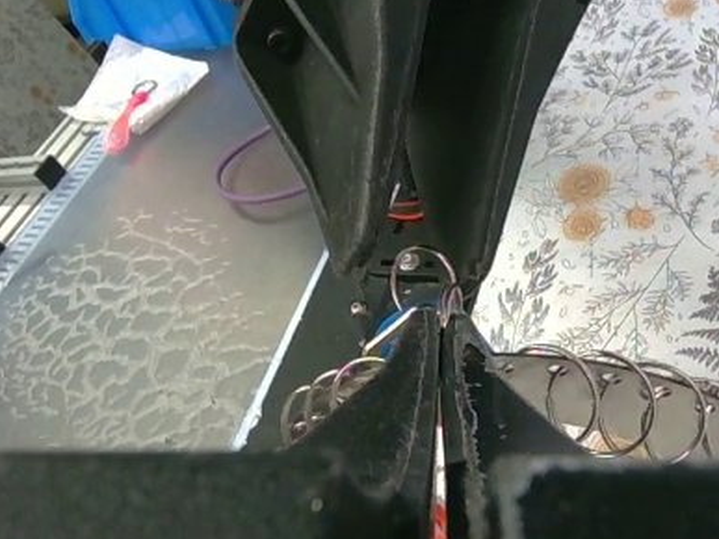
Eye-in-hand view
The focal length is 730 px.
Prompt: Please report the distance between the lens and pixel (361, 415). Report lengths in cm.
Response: 9.1

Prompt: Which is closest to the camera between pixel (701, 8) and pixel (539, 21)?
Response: pixel (539, 21)

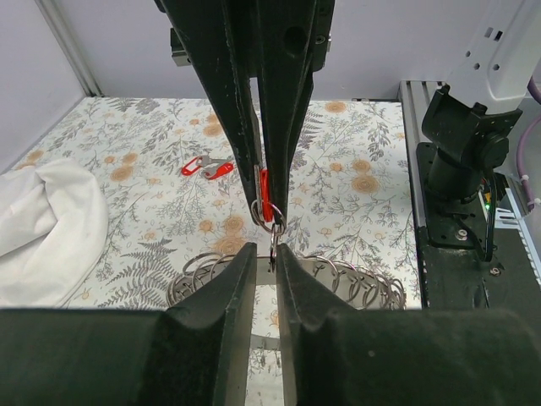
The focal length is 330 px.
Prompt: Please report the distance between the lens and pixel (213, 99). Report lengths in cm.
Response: 12.2

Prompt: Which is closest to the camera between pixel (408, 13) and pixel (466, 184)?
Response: pixel (466, 184)

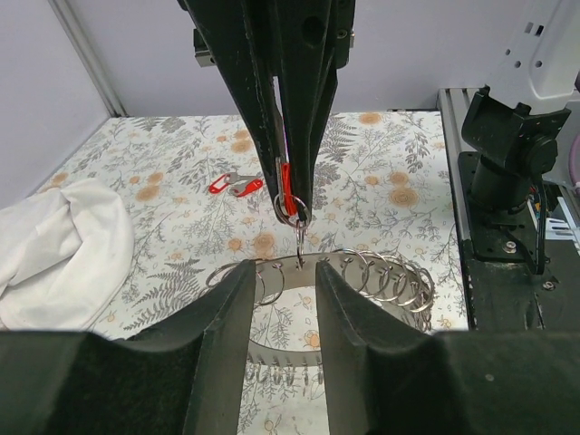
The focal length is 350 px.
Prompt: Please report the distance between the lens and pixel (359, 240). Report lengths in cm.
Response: 44.7

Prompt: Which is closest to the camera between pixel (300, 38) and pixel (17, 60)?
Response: pixel (300, 38)

